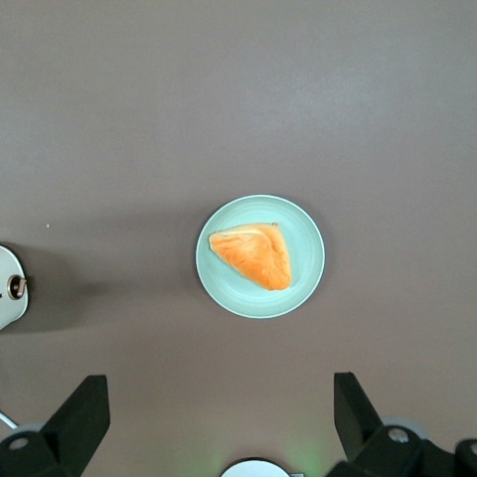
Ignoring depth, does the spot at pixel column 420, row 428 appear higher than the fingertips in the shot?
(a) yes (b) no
b
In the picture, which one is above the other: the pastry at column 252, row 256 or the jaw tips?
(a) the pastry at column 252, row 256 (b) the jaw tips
a
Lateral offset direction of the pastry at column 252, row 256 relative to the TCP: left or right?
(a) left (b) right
b
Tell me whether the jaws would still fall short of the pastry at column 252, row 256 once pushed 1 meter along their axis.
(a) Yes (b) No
b
